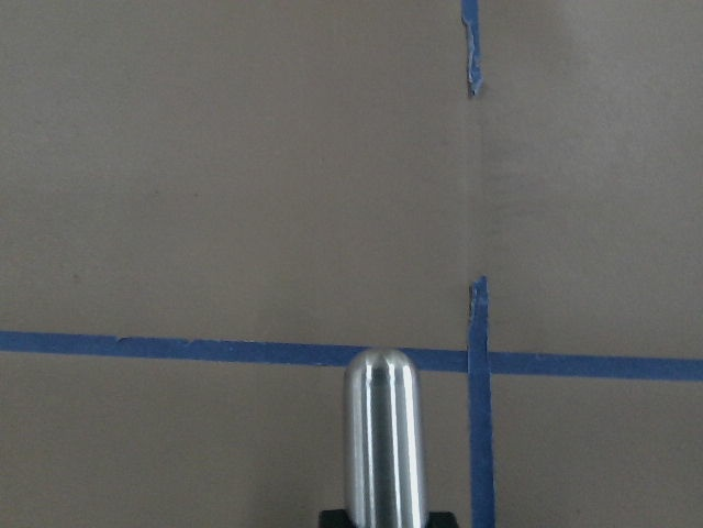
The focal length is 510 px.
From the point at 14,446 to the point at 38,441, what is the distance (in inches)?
0.44

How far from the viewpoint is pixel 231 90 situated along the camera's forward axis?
0.29 m

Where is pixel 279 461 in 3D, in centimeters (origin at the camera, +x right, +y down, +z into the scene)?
(-3.1, 8.3, 21.9)

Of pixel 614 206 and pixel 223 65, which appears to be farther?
pixel 223 65

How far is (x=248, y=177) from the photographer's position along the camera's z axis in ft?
0.88

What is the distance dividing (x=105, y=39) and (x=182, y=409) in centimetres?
22.6

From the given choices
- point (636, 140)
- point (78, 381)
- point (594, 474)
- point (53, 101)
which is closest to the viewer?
point (594, 474)

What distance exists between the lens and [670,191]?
254 millimetres

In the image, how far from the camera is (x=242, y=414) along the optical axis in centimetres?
22.7

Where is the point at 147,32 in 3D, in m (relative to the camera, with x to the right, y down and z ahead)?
(-0.122, -0.141, 0.306)

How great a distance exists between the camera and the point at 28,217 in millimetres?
266

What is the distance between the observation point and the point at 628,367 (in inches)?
8.88

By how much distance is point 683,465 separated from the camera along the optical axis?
21.1cm

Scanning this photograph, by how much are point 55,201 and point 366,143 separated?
167 millimetres

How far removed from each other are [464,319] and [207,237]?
0.435ft

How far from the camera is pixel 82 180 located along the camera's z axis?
27.2 centimetres

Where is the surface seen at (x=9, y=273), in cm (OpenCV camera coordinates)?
(-17.2, 0.3, 25.6)

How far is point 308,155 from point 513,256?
117 millimetres

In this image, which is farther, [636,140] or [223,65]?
[223,65]

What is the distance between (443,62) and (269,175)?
118 mm

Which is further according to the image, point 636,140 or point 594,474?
point 636,140

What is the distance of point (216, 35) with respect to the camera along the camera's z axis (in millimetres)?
302

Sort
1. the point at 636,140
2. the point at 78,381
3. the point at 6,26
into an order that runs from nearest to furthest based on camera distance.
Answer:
the point at 78,381 < the point at 636,140 < the point at 6,26
